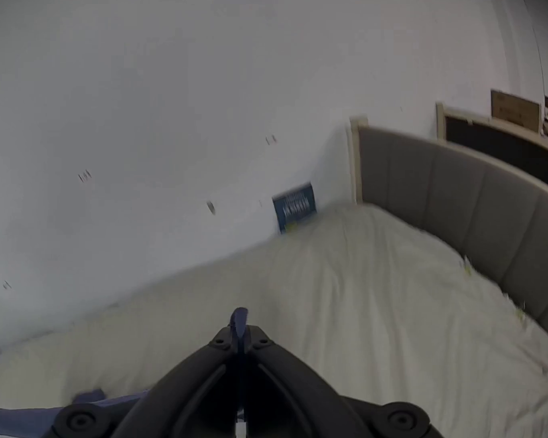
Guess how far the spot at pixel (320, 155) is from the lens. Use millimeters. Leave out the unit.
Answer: 861
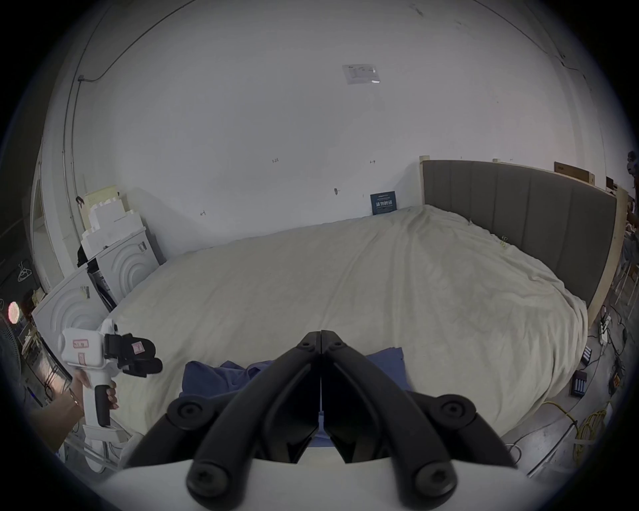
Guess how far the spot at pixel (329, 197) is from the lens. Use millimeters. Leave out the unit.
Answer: 1198
